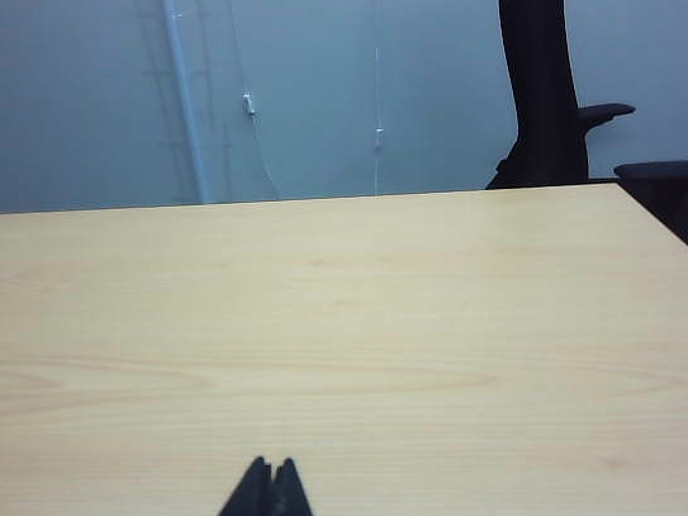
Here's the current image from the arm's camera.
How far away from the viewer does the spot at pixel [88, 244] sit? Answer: I'd say 668 mm.
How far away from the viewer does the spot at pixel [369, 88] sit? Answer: I'd say 1866 mm.
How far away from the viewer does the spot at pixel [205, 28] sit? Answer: I'd say 1784 mm.
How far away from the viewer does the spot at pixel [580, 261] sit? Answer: I'd say 552 mm.
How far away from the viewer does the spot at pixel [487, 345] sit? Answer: I'd say 434 mm.
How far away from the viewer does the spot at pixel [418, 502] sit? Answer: I'd say 305 mm.
